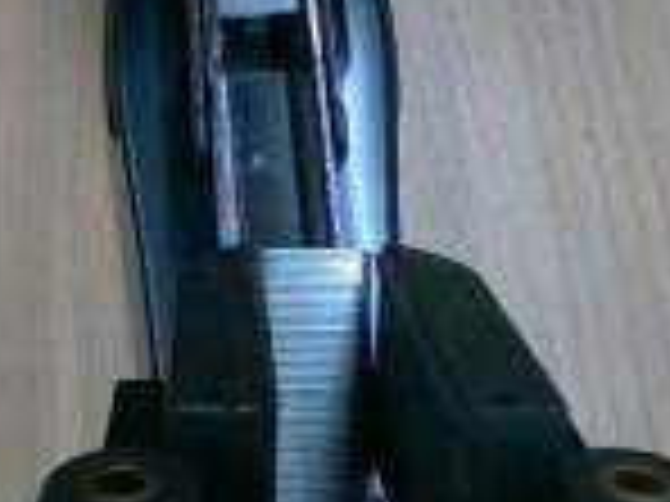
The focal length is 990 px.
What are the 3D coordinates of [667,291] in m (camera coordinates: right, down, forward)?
(0.059, 0.007, 0.184)

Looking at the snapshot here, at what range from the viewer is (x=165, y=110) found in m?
0.167

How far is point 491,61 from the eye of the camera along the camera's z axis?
198 mm

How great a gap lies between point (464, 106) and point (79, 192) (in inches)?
2.97

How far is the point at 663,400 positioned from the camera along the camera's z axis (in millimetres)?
177

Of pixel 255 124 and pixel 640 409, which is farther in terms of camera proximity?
pixel 640 409

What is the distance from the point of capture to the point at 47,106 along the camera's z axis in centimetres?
18.6

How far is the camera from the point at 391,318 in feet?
0.317

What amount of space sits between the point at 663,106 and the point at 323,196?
9.1cm

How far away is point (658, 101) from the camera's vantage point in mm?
197

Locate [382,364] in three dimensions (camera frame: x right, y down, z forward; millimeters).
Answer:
(5, 11, 99)

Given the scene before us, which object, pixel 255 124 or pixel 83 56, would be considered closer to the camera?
pixel 255 124

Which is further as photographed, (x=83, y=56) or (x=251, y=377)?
(x=83, y=56)

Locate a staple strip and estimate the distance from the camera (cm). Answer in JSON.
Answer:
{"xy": [319, 404], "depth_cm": 10.4}

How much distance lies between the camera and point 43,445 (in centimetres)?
16.4

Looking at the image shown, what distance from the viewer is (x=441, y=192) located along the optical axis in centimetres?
18.7

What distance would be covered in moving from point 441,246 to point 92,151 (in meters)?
0.068

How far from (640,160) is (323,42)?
0.075 meters
